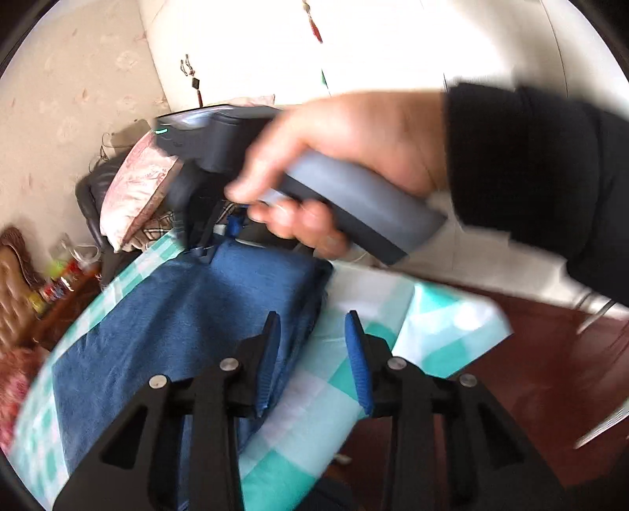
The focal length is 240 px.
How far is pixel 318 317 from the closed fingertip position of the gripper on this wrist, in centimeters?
4.9

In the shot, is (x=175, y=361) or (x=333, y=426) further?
(x=175, y=361)

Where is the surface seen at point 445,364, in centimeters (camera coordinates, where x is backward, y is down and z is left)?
(-20.2, 10.7, -13.3)

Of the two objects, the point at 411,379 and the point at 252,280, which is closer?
the point at 411,379

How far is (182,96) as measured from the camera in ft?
3.60

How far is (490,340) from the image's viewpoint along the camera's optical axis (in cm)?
19.6

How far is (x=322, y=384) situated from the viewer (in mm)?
137

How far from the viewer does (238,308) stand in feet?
0.58

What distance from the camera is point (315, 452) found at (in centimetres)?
10.3

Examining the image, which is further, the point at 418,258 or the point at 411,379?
the point at 418,258

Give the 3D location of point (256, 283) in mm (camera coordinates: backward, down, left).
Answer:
(-185, 19, 44)

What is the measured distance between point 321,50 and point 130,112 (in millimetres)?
1307

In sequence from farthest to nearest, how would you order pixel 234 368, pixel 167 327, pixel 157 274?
pixel 157 274, pixel 167 327, pixel 234 368

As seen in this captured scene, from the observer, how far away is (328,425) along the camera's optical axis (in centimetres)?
11.5

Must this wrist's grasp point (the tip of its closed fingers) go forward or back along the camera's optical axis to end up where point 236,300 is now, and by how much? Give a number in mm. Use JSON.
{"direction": "forward", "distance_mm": 53}

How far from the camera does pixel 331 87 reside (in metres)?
0.69

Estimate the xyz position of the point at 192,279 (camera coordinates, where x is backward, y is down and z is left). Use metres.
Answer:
(-0.217, 0.020, 0.119)

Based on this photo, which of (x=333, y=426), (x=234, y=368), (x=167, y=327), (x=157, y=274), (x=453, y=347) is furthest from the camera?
(x=157, y=274)

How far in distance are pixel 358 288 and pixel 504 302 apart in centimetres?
95.6

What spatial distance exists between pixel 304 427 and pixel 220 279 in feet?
0.47

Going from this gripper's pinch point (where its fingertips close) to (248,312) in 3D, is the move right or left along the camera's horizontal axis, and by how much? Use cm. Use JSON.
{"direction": "left", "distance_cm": 4.8}

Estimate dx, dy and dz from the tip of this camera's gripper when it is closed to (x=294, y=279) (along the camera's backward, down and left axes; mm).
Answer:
(-42, -20, 13)

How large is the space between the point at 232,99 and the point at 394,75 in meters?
0.69

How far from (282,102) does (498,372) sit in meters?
1.31

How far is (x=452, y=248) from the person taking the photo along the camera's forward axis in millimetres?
834

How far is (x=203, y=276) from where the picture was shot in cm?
21.6

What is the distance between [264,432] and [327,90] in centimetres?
92.1
